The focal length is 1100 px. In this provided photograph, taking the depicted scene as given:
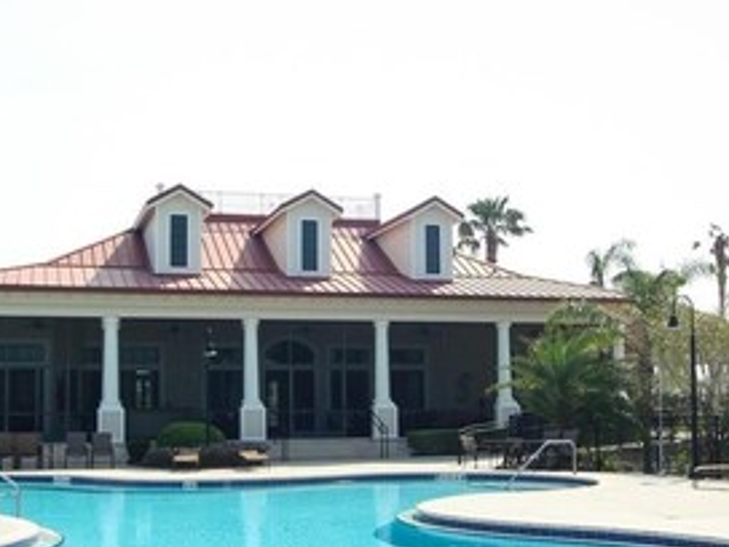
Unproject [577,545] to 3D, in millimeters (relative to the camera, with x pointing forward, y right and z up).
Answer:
(12697, 2477, -3176)

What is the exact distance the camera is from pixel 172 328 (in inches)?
1204

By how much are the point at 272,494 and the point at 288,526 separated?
4.33 m

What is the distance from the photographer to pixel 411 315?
29762 mm

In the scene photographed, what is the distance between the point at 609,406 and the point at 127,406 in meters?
13.3

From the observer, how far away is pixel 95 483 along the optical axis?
21.0 m

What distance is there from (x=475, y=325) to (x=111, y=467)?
42.3ft

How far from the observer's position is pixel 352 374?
32.2 meters

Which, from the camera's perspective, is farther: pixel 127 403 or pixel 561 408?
pixel 127 403

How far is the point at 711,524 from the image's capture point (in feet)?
43.1

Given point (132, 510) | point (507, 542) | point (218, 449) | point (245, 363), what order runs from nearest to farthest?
point (507, 542), point (132, 510), point (218, 449), point (245, 363)

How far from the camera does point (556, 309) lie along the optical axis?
29.0 m

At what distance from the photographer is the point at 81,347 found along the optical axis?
2993cm

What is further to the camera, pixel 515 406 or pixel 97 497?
pixel 515 406

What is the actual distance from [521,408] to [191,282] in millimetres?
9265

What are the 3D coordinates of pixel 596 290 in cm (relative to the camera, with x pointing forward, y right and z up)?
(3252, 679, -55)

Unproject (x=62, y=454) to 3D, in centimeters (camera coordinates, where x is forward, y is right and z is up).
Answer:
(2653, -741, -445)

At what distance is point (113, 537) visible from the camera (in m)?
14.5

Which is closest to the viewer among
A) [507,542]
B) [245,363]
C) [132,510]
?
[507,542]

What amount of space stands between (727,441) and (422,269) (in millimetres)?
11814

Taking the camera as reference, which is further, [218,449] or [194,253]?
[194,253]

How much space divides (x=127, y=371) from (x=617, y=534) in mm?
20193

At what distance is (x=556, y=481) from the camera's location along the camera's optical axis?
20728 mm
